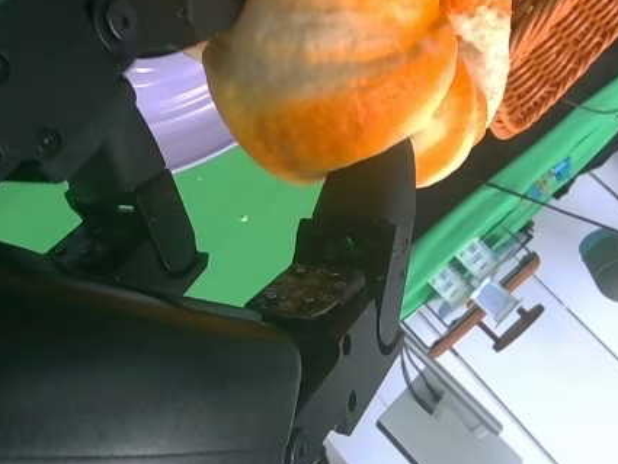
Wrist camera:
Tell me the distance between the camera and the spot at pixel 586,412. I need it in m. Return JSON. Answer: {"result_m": 1.66}
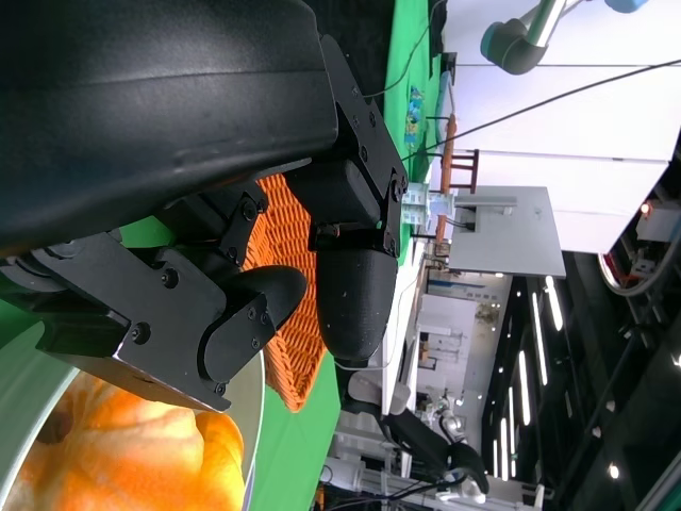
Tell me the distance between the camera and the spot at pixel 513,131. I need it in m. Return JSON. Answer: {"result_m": 1.74}
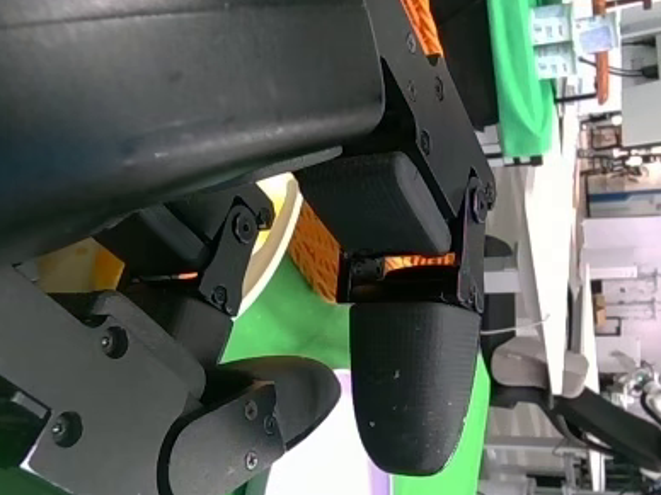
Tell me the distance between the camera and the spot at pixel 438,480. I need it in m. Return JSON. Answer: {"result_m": 0.70}
